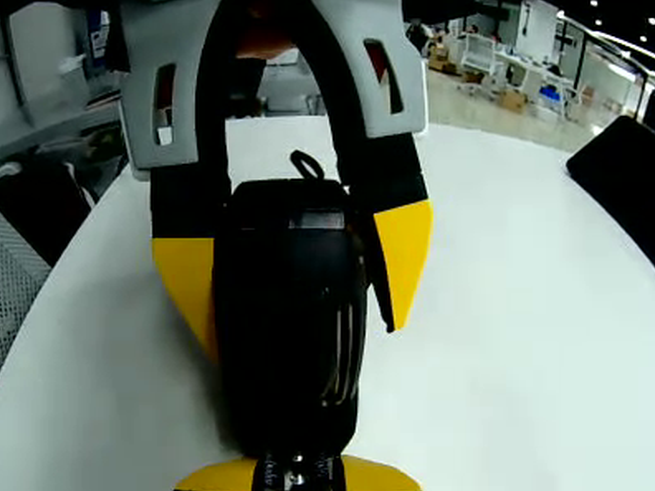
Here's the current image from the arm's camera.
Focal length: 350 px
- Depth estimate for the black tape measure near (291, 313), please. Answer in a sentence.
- In camera coordinates, the black tape measure near (291, 313) has a depth of 3.7 inches.
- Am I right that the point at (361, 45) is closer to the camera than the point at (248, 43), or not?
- Yep.
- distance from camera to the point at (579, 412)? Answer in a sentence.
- In this image, the depth of the point at (579, 412) is roughly 5.5 inches.
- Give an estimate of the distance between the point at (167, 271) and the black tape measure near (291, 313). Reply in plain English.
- Straight-line distance, the point at (167, 271) to the black tape measure near (291, 313): 1.7 inches.
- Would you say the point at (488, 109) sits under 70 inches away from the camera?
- Nope.
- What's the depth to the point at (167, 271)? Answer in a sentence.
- The depth of the point at (167, 271) is 4.1 inches.
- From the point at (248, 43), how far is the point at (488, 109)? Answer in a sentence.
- As the crow flies, the point at (248, 43) to the point at (488, 109) is 149.2 inches.
